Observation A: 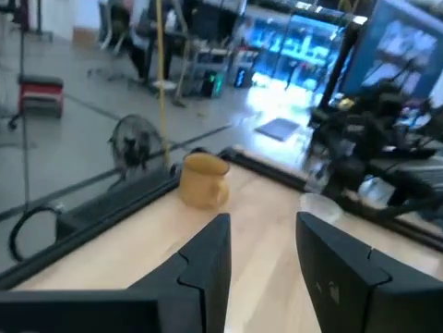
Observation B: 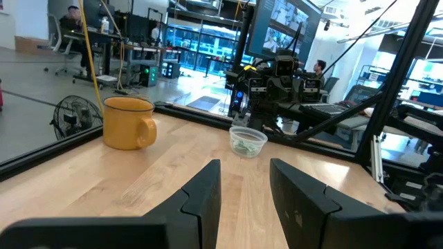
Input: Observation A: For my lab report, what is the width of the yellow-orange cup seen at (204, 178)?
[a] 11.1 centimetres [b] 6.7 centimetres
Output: [a]
